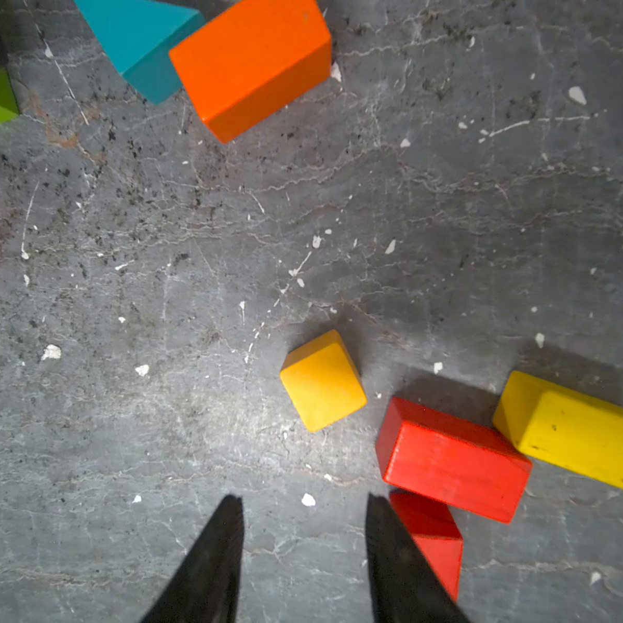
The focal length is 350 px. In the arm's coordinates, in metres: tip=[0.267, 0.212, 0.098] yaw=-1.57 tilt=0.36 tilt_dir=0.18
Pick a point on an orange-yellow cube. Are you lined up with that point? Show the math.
Orange-yellow cube: at (323, 380)
Going straight down, the gripper lands at: (323, 419)
Gap right in the picture: about -0.001 m
Gap up in the picture: about 0.017 m
Picture right, in the arm's axes = (cos(yaw), sin(yaw)) = (cos(-1.57), sin(-1.57)) = (0.001, -1.000)
Picture up, in the arm's axes = (-sin(yaw), cos(yaw)) = (1.000, 0.001)
Move = gap right * picture right + gap up * picture up = -0.001 * (0.001, -1.000) + 0.017 * (1.000, 0.001) = (0.017, 0.001) m
Goal = tip + move = (0.267, 0.212) + (0.017, 0.001) = (0.284, 0.213) m
Distance to move = sqrt(0.017^2 + 0.001^2) = 0.017 m
Lined up (within 0.02 m)? 0.017 < 0.02, so yes
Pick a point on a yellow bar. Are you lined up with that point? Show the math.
Yellow bar: at (584, 431)
Going straight down, the gripper lands at: (323, 419)
Gap right in the picture: about 0.112 m
Gap up in the picture: about -0.002 m
Picture right, in the arm's axes = (cos(yaw), sin(yaw)) = (cos(-1.57), sin(-1.57)) = (0.001, -1.000)
Picture up, in the arm's axes = (-sin(yaw), cos(yaw)) = (1.000, 0.001)
Move = gap right * picture right + gap up * picture up = 0.112 * (0.001, -1.000) + (-0.002) * (1.000, 0.001) = (-0.002, -0.112) m
Goal = tip + move = (0.267, 0.212) + (-0.002, -0.112) = (0.265, 0.100) m
Distance to move = sqrt((-0.002)^2 + (-0.112)^2) = 0.112 m
Lined up (within 0.02 m)? 0.112 >= 0.02, so no
